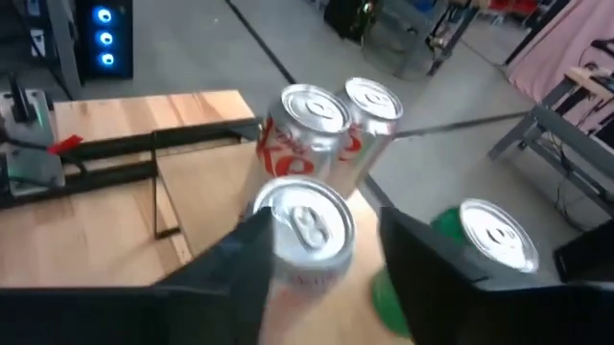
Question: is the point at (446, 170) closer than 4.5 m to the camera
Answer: Yes

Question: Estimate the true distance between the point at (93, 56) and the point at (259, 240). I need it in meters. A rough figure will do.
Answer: Approximately 1.9 m

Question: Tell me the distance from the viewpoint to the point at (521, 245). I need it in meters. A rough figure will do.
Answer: Approximately 0.2 m

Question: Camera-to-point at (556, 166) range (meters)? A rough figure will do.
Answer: Approximately 2.3 m

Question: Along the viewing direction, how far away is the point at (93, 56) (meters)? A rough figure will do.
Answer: Approximately 1.6 m

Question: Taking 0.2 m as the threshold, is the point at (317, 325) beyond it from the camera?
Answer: Yes

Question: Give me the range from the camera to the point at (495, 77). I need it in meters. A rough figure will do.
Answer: Approximately 3.9 m

